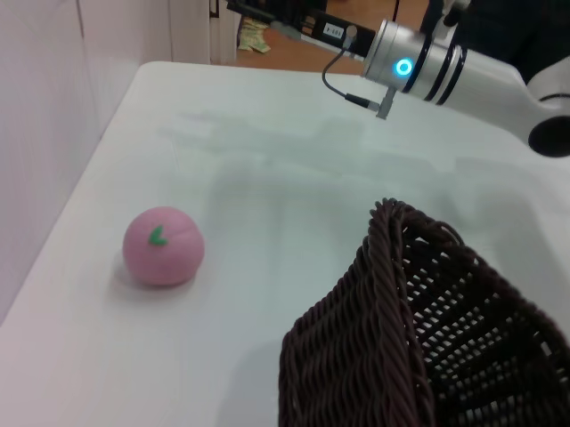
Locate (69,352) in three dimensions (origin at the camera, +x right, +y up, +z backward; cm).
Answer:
(-16.3, -10.7, -42.6)

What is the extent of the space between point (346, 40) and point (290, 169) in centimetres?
17.1

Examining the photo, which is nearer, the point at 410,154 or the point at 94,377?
the point at 94,377

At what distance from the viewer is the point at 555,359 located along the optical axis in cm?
33.6

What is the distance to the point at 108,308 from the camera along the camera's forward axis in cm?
46.1

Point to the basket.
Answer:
(374, 348)

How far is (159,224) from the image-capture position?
45.2 centimetres

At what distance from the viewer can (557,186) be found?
664mm

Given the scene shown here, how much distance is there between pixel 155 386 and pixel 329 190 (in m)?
0.296

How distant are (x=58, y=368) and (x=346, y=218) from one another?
31.0 cm

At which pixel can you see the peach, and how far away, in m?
(162, 246), 0.448 m

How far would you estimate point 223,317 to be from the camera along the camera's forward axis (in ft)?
1.523

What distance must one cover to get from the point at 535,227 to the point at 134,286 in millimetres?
429

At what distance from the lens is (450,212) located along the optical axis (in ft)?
1.985

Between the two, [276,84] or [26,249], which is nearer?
[26,249]

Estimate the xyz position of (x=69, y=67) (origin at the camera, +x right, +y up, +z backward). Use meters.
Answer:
(-0.201, 0.143, -0.525)

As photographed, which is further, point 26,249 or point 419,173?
point 419,173

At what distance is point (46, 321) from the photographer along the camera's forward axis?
1.462 ft

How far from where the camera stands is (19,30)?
41.6 centimetres
